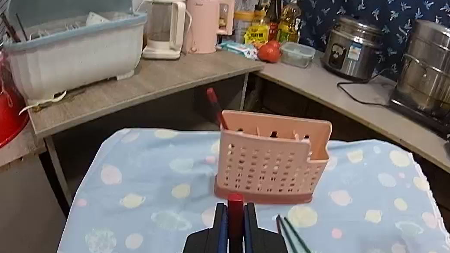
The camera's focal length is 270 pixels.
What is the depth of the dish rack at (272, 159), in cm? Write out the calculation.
Physical size ≈ 17.9 cm
Edges: (219, 153), (325, 165)
Size in pixels = √((325 − 219)² + (165 − 153)²) = 107 px
Distance from the camera = focal length × physical size / size in pixels = 270 × 17.9 / 107 = 45.2 cm
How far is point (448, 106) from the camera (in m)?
0.766
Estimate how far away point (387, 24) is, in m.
1.081
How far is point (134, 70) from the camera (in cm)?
78.7
